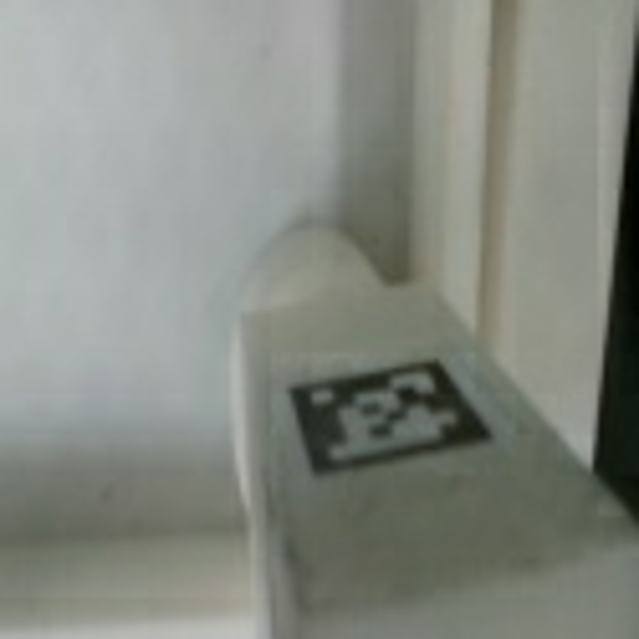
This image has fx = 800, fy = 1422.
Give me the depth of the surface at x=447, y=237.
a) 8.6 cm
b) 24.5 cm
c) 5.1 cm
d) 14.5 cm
d
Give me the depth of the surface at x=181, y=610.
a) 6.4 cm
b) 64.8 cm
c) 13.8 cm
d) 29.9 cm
c
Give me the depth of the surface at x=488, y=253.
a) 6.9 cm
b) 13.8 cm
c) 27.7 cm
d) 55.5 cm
b
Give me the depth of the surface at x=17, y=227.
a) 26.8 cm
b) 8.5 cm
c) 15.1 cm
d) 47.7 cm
c
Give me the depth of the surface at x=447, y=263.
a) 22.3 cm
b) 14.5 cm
b
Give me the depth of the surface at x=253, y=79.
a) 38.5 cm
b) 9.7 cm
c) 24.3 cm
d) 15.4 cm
d
